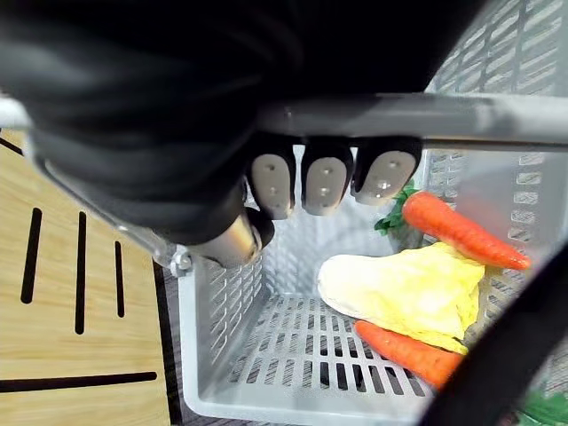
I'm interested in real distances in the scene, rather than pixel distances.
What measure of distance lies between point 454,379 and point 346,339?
0.406ft

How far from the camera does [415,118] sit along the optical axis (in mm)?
69

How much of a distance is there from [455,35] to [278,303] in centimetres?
32.1

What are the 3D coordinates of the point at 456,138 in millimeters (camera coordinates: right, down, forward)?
(48, -23, 72)

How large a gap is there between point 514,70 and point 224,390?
327 mm

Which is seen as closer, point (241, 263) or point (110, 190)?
point (110, 190)

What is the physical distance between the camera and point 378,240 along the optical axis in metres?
0.357

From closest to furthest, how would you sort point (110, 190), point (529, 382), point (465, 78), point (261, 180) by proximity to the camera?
point (110, 190) < point (261, 180) < point (529, 382) < point (465, 78)

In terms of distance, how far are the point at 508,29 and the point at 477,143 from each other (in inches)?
8.22

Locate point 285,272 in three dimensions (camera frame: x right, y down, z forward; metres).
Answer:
(0.012, 0.067, 0.367)

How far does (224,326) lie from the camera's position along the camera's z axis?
23.1 centimetres

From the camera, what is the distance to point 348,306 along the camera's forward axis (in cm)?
29.3

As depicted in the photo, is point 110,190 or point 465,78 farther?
point 465,78

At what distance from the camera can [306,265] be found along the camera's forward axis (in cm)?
36.7

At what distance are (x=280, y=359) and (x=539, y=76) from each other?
287 millimetres

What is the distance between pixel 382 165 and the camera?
79 mm

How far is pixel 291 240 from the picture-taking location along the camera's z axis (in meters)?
0.363

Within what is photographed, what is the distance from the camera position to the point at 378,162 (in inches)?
3.08

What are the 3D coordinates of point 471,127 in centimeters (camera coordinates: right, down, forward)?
(5.0, -2.5, 6.8)

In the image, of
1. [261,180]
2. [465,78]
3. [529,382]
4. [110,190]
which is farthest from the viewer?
[465,78]

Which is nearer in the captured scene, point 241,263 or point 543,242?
point 241,263

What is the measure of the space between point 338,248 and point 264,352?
173 mm

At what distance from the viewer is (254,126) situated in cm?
7.2
